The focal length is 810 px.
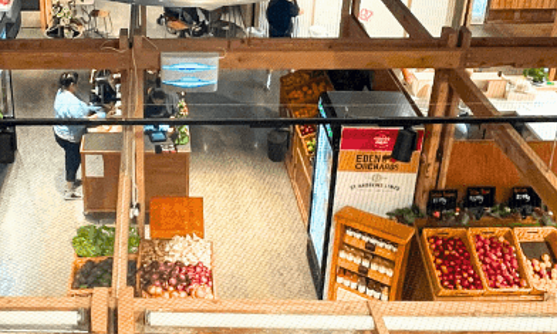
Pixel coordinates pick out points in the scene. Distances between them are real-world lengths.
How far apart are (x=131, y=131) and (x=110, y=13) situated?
9.81 metres

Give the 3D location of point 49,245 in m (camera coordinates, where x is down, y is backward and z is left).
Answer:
(0.87, -8.74, 2.53)

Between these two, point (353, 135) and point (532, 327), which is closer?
point (532, 327)

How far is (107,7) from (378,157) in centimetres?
994

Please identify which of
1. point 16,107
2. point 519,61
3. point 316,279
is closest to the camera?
point 519,61

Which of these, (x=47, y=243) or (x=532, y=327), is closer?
(x=532, y=327)

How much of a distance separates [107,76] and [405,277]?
5.86 m

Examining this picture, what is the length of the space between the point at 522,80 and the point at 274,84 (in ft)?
14.3

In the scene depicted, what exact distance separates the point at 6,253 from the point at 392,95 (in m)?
4.43

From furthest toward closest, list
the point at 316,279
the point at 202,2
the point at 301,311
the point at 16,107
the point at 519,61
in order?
the point at 16,107 > the point at 316,279 > the point at 519,61 > the point at 301,311 > the point at 202,2

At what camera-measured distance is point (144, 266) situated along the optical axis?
7.25 metres

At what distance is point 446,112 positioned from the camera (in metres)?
7.50

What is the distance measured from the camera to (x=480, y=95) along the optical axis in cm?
687

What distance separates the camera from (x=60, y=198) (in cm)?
977

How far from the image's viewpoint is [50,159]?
1070 cm

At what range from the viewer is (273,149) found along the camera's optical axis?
10897 mm

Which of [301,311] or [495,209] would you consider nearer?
[301,311]

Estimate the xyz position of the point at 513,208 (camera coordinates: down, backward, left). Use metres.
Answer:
(0.39, -8.11, -2.24)

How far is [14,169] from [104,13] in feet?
15.3

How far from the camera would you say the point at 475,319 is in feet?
11.8

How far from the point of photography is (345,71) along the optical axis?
9.79 m

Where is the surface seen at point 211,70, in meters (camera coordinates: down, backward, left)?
(-0.78, -6.49, 0.55)

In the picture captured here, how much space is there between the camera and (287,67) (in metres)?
6.85
